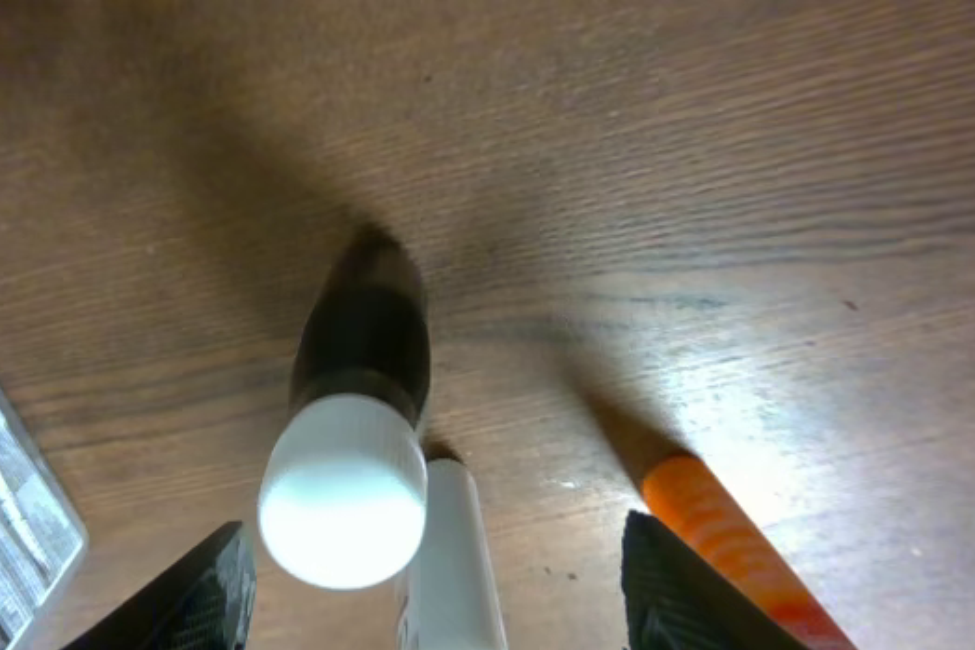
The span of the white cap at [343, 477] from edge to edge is 2.8 centimeters.
